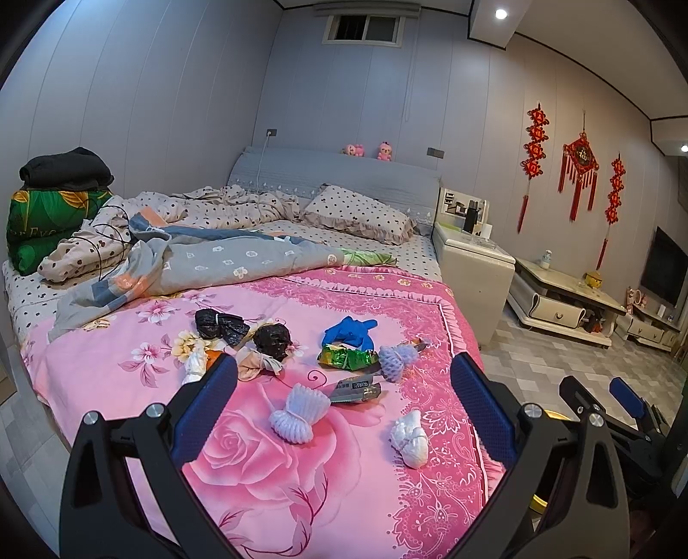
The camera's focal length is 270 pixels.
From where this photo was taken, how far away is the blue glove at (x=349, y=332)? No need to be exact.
54 cm
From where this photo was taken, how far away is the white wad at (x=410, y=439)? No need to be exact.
28 cm
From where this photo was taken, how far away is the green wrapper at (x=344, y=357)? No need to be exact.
46 cm
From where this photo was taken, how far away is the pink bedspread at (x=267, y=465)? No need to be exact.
24 cm
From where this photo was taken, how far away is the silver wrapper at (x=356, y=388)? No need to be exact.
36 cm
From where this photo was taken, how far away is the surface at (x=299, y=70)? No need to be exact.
217 cm
